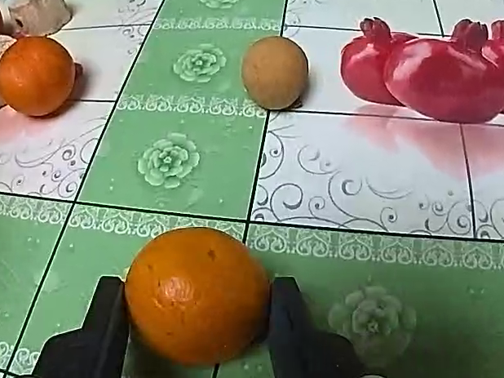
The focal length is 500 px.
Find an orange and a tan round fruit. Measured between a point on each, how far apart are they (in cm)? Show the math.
Orange: at (196, 293), depth ≈ 10.7 cm
Tan round fruit: at (274, 73), depth ≈ 16.1 cm
Gap across the image ≈ 6.4 cm
Depth gap = 16.1 - 10.7 = 5.4 cm
Total distance = sqrt(gap across the image^2 + depth gap^2) = sqrt(6.4^2 + 5.4^2) = 8.4 cm
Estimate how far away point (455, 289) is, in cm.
11.9
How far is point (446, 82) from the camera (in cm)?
16.6
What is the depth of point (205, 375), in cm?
11.9
